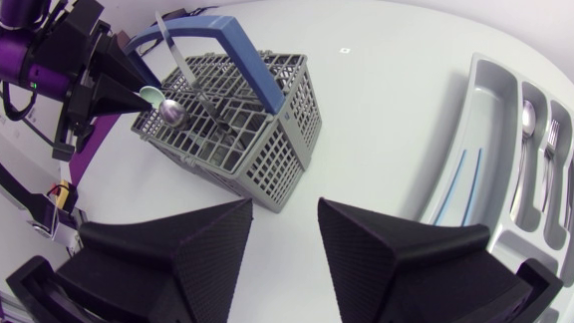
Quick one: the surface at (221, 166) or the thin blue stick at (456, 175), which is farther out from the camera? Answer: Looks like the thin blue stick at (456, 175).
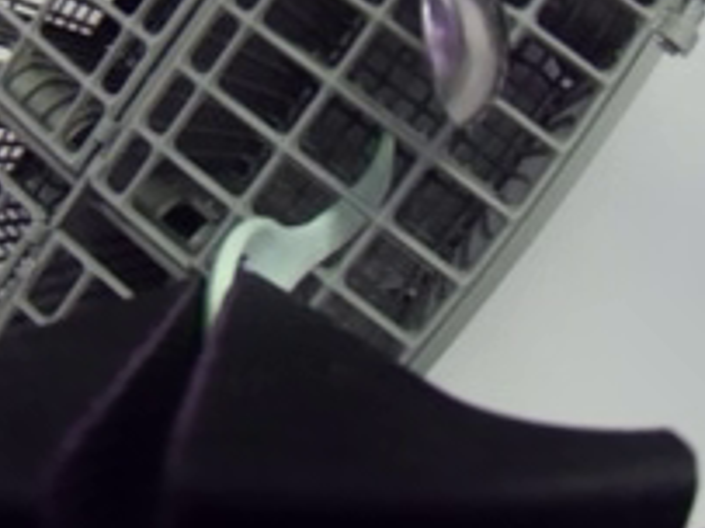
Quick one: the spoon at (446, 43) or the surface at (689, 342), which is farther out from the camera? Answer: Looks like the surface at (689, 342).
